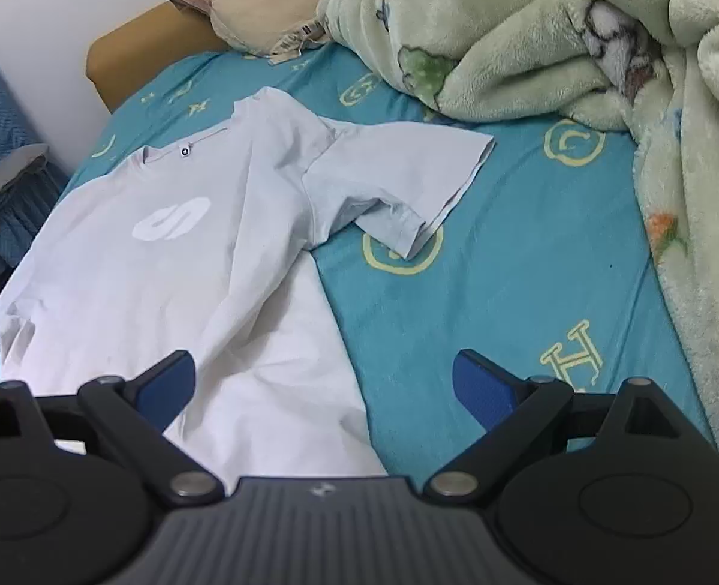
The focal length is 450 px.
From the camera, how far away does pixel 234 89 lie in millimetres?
706

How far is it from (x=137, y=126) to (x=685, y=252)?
0.864m

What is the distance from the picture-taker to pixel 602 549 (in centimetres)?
4.3

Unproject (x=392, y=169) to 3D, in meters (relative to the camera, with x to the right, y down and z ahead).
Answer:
(0.032, -0.117, 0.416)

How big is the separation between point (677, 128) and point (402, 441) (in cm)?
29.8

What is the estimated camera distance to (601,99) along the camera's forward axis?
14.08 inches

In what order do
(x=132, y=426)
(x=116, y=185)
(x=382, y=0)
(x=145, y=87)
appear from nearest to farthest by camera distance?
(x=132, y=426)
(x=382, y=0)
(x=116, y=185)
(x=145, y=87)

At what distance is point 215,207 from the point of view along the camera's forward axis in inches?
17.45

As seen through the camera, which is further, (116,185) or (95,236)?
(116,185)

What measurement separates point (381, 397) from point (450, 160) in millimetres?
239

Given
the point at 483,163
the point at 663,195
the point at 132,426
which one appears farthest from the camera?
the point at 483,163

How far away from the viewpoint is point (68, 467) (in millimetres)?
53

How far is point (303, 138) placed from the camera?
1.606 ft

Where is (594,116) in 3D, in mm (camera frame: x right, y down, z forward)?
(234, -165, 368)

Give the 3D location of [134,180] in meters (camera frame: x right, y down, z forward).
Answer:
(-0.325, -0.158, 0.572)

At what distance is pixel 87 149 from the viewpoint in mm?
1184

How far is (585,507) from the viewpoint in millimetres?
51

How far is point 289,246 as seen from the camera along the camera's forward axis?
0.365m

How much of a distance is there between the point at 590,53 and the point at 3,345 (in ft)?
2.235

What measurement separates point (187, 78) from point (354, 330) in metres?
0.794

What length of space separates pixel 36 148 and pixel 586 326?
1392mm

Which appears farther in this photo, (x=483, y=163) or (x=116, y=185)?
(x=116, y=185)

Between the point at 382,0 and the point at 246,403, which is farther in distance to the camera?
the point at 382,0
